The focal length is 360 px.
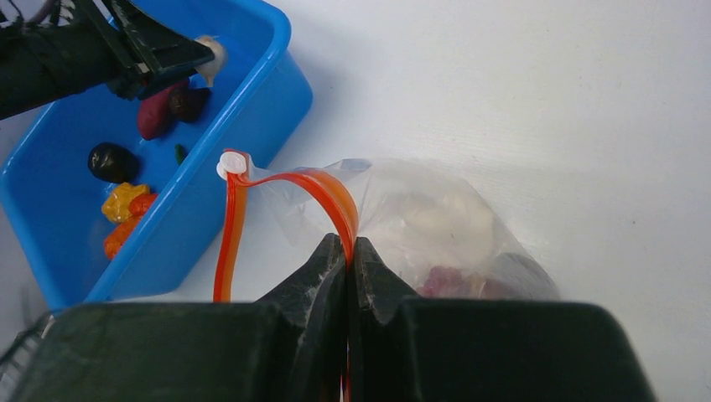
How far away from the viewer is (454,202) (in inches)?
14.23

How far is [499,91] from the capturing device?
1.247 ft

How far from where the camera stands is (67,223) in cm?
49.8

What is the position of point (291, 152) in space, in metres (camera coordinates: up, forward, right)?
(0.059, 0.462, -0.078)

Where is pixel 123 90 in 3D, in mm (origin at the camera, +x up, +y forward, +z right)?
(114, 371, -238)

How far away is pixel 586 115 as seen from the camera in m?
0.342

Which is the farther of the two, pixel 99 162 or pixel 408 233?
pixel 99 162

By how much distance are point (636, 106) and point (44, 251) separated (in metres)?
0.651

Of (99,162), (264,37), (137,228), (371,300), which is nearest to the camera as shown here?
(371,300)

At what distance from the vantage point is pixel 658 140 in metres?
0.314

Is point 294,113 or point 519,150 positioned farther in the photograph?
point 294,113

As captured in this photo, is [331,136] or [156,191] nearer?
[331,136]

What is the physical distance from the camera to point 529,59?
0.377 metres

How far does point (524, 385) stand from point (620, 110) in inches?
15.57

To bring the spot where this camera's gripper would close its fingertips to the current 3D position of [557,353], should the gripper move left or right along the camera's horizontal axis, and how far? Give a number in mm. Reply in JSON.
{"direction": "right", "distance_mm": 20}

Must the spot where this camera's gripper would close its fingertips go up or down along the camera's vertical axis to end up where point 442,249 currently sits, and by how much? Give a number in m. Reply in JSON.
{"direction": "down", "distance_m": 0.032}

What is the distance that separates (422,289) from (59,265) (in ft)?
1.373

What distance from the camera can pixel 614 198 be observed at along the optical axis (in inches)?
12.42

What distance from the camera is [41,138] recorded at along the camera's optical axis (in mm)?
502

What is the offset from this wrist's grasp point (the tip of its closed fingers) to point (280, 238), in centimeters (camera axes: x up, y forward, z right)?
(-2.8, 28.5, -8.4)

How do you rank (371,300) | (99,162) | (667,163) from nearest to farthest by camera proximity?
(371,300), (667,163), (99,162)

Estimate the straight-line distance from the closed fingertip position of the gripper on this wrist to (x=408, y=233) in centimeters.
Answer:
23.1

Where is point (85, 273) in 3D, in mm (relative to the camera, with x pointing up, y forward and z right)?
(-90, 435, -324)

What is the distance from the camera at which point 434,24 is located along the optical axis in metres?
0.432

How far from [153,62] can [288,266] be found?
0.840 ft

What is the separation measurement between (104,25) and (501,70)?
1.299ft

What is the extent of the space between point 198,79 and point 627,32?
556 mm
